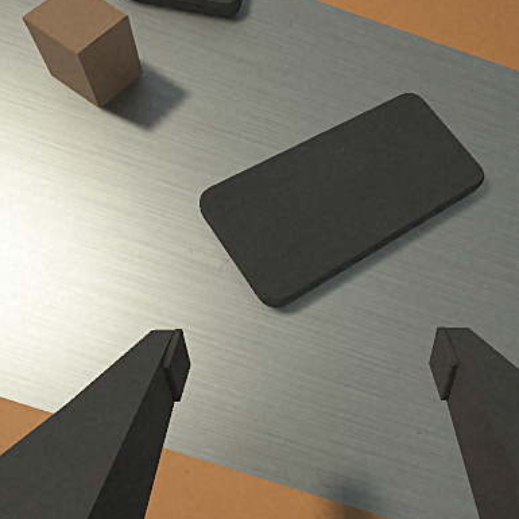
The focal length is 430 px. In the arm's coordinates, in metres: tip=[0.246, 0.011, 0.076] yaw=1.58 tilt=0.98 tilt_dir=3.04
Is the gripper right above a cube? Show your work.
Cube: at (85, 45)
Going straight down, the gripper lands at: (283, 387)
Error right in the picture ≈ -0.095 m
Error up in the picture ≈ 0.150 m
Picture right, in the arm's axes = (cos(yaw), sin(yaw)) = (cos(1.58), sin(1.58)) = (-0.009, 1.000)
Picture up, in the arm's axes = (-sin(yaw), cos(yaw)) = (-1.000, -0.009)
Move = error right × picture right + error up × picture up = -0.095 × (-0.009, 1.000) + 0.150 × (-1.000, -0.009) = (-0.149, -0.096) m
New position = tip + move = (0.246, 0.011) + (-0.149, -0.096) = (0.097, -0.085) m
Length of the move = √((-0.149)² + (-0.096)²) = 0.177 m
Lined up (within 0.02 m)? 0.177 ≥ 0.02, so no
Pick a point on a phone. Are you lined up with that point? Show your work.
Phone: at (339, 197)
Going straight down, the gripper lands at: (283, 387)
Error right in the picture ≈ 0.027 m
Error up in the picture ≈ 0.095 m
Picture right, in the arm's axes = (cos(yaw), sin(yaw)) = (cos(1.58), sin(1.58)) = (-0.009, 1.000)
Picture up, in the arm's axes = (-sin(yaw), cos(yaw)) = (-1.000, -0.009)
Move = error right × picture right + error up × picture up = 0.027 × (-0.009, 1.000) + 0.095 × (-1.000, -0.009) = (-0.095, 0.026) m
New position = tip + move = (0.246, 0.011) + (-0.095, 0.026) = (0.151, 0.037) m
Length of the move = √((-0.095)² + 0.026²) = 0.098 m
Lined up (within 0.02 m)? 0.098 ≥ 0.02, so no
